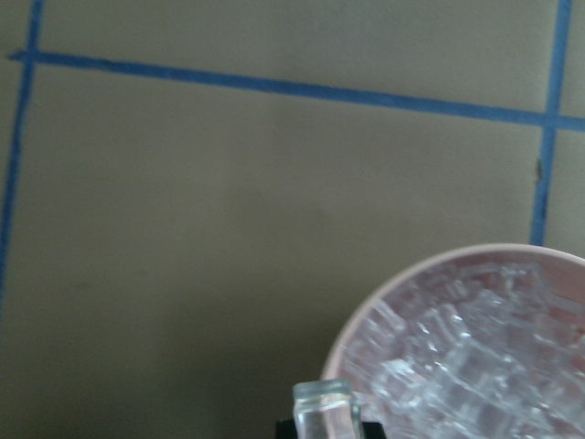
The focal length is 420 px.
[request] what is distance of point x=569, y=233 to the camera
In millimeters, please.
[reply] 308 mm
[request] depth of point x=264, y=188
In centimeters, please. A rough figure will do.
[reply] 32 cm
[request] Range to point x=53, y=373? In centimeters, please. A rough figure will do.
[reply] 33 cm
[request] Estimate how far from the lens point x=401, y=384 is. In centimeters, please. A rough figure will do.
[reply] 26 cm
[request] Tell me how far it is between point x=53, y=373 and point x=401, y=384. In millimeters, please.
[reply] 266 mm
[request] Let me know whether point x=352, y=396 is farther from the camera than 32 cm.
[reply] no
